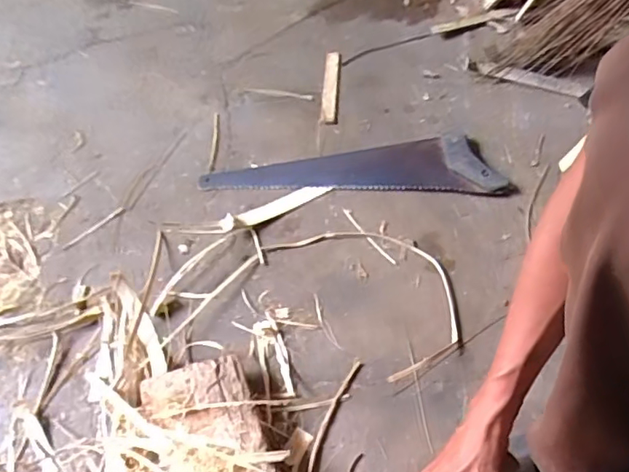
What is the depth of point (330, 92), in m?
0.867
